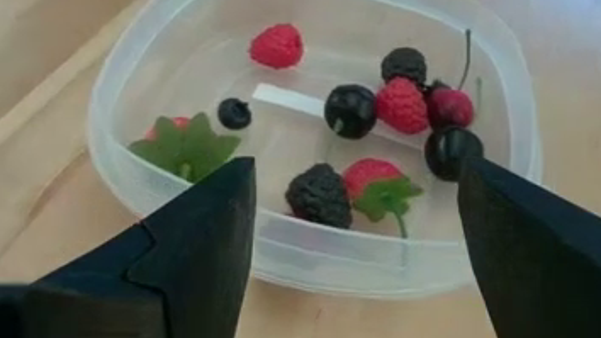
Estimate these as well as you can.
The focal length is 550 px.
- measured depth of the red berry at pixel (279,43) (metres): 0.284
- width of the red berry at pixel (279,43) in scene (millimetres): 28
